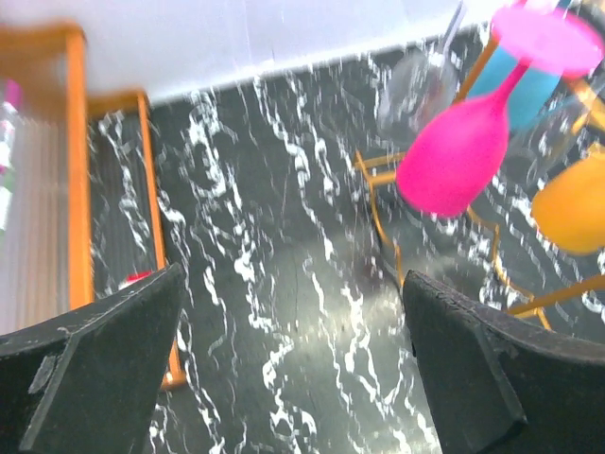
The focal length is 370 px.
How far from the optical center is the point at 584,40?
0.25m

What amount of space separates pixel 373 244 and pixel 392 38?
43.7 centimetres

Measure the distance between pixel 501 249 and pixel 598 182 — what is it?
0.827ft

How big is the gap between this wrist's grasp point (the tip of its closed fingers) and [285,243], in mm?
404

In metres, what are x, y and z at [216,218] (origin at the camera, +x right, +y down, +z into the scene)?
(-0.120, -0.016, 0.568)

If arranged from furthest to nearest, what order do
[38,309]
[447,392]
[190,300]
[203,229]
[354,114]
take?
[354,114] > [203,229] > [190,300] > [38,309] > [447,392]

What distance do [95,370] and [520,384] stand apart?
0.09 metres

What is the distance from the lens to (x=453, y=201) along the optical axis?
13.37 inches

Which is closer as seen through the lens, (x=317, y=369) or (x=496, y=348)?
(x=496, y=348)

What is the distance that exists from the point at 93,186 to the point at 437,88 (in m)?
0.52

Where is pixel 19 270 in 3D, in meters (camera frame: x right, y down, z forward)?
(-0.302, 0.045, 0.400)

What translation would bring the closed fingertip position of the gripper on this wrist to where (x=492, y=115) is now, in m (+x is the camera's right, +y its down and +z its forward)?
(0.160, -0.110, 0.146)

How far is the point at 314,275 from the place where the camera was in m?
0.53

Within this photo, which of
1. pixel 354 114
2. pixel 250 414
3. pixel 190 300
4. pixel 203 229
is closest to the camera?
pixel 250 414

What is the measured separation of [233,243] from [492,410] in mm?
492

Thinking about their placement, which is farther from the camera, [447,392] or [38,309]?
[38,309]

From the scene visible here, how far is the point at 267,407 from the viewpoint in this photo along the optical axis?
463mm

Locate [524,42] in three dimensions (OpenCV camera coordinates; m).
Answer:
(0.152, -0.125, 0.243)

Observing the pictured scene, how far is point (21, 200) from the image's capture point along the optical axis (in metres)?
0.43

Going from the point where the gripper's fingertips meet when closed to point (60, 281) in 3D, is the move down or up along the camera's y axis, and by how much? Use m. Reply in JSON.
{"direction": "down", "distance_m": 0.039}

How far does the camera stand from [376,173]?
23.66 inches

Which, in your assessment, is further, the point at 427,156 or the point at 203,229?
the point at 203,229

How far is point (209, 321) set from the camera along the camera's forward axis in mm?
506

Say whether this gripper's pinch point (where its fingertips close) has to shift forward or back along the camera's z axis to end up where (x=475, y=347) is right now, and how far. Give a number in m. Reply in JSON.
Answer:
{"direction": "back", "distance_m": 0.062}

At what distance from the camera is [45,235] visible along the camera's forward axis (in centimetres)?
43.6

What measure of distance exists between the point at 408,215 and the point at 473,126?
0.28 meters

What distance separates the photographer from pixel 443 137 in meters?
0.32
